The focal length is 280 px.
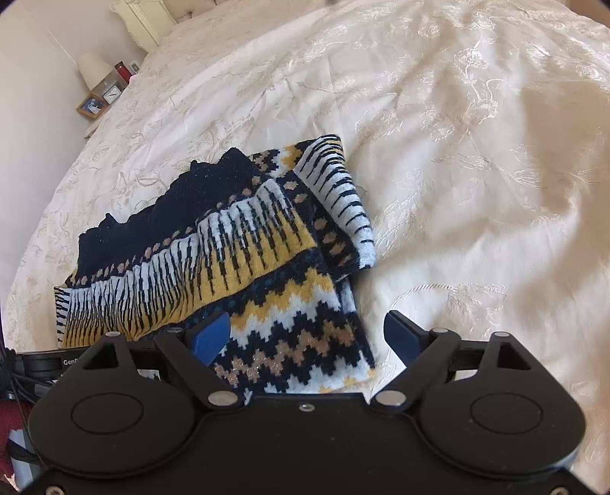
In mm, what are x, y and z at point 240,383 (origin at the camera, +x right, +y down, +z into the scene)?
(-45, 91, 171)

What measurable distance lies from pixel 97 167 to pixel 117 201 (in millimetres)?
343

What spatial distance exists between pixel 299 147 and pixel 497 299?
0.227 m

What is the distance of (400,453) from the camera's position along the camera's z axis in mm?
40

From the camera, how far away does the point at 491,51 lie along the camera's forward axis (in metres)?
0.264

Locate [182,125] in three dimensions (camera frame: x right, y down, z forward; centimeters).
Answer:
(-22.0, -21.5, 42.9)

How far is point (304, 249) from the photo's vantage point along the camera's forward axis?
20.0cm

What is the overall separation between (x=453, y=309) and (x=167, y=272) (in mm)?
248

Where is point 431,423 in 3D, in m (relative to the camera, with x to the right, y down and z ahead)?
(0.025, 0.035, 0.045)

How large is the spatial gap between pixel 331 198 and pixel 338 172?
2.3 centimetres

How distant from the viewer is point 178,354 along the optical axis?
73 mm

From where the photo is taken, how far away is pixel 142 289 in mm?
259

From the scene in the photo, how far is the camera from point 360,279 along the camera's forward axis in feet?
0.627

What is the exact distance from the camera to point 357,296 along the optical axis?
186 millimetres

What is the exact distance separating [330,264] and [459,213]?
0.338 feet

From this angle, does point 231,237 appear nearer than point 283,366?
No

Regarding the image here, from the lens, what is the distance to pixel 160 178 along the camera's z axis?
1.161 feet

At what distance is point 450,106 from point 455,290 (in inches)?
7.60

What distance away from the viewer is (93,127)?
4.229 ft

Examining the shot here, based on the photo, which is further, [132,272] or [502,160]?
[132,272]

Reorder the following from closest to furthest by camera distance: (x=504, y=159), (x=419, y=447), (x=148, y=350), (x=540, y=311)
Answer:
1. (x=419, y=447)
2. (x=148, y=350)
3. (x=540, y=311)
4. (x=504, y=159)

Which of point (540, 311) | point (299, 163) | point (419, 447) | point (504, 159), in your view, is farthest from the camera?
point (299, 163)
